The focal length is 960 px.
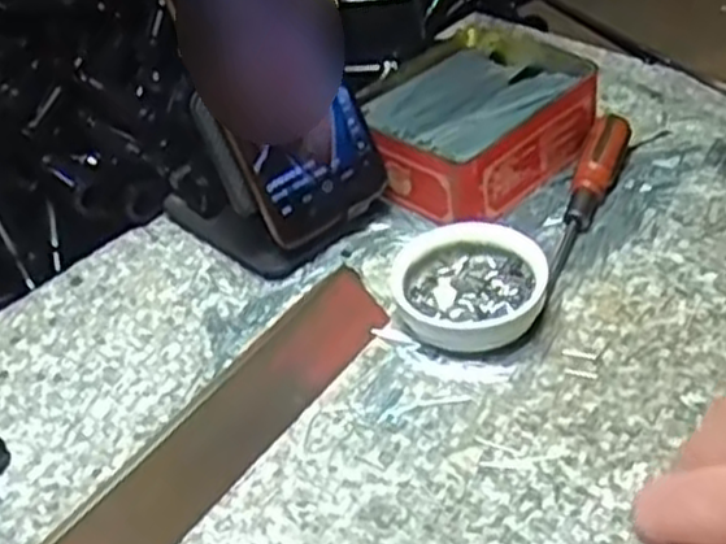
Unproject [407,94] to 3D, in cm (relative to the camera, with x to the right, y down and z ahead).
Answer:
(2.6, -10.6, 57.6)

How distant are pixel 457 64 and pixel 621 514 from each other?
0.32 meters

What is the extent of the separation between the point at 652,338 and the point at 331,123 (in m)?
0.20

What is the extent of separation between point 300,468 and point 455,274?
13.2 cm

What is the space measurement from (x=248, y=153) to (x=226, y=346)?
0.10m

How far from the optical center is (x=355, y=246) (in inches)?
20.91

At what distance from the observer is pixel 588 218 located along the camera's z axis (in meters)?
0.51

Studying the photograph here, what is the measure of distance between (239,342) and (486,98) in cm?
21.1

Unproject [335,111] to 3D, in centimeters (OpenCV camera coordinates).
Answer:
(-1.5, -8.6, 51.7)

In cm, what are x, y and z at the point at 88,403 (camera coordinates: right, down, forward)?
(-13.3, 6.4, 46.5)

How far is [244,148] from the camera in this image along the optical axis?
50.1cm

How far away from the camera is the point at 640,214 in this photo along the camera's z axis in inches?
20.48

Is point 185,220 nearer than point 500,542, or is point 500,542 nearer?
point 500,542

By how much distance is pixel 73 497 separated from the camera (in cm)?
42.3

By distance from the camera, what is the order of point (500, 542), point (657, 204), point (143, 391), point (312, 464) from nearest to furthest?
point (500, 542), point (312, 464), point (143, 391), point (657, 204)

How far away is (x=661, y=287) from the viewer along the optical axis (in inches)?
18.70

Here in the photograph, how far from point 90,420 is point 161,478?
6.3 cm

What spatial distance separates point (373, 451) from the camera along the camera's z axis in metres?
0.42

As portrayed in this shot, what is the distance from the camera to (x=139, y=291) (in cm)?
52.8

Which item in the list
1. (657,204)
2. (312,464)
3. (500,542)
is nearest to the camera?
(500,542)

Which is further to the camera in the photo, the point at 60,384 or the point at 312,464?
the point at 60,384

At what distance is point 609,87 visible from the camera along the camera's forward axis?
629 millimetres

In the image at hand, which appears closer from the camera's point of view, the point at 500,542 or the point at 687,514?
the point at 687,514
